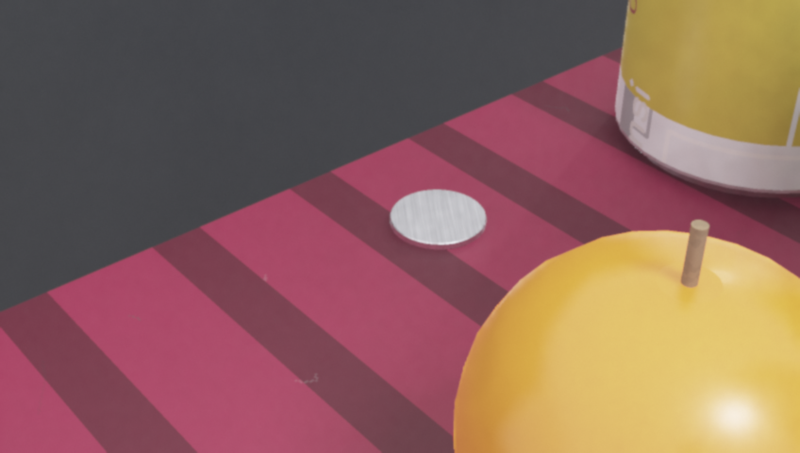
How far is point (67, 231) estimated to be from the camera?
22.21 inches

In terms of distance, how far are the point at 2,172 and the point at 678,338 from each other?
0.435 meters

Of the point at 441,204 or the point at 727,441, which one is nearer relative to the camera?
the point at 727,441

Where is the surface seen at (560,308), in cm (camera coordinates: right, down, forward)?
(2.4, 1.2, 16.5)

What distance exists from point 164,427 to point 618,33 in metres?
0.633

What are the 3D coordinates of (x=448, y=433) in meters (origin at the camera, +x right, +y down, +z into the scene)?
(0.010, 0.041, 0.223)

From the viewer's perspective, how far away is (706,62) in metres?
0.275

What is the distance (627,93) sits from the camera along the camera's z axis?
30.5cm

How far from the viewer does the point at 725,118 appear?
0.280 meters

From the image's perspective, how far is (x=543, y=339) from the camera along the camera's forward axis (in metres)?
0.162

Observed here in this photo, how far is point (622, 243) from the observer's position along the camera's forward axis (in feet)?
0.576

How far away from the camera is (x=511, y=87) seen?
74.5 cm

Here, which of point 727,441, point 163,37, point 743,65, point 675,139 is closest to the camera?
point 727,441

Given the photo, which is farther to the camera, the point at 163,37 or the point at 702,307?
the point at 163,37

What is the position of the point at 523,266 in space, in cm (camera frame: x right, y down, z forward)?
(2.9, 1.0, 26.8)

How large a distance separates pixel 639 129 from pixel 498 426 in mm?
158

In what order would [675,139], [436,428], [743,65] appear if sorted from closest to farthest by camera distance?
1. [436,428]
2. [743,65]
3. [675,139]

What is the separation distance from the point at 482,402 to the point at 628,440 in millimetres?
25

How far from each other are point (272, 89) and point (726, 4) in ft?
1.233

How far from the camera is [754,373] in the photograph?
0.152 m

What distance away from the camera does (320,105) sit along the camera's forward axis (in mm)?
639

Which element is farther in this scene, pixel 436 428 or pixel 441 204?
pixel 441 204

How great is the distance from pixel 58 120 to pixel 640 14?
0.329m
